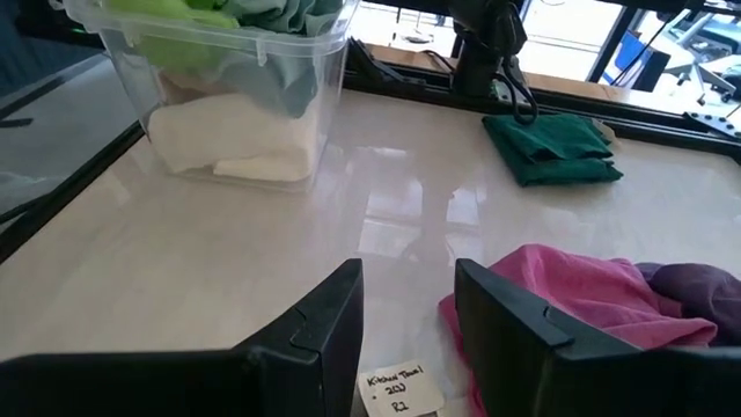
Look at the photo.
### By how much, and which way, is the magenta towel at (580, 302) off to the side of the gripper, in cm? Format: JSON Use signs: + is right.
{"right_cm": 11.5}

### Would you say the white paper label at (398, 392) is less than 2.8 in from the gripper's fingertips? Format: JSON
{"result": false}

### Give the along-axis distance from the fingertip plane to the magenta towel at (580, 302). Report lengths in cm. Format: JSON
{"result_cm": 10.0}

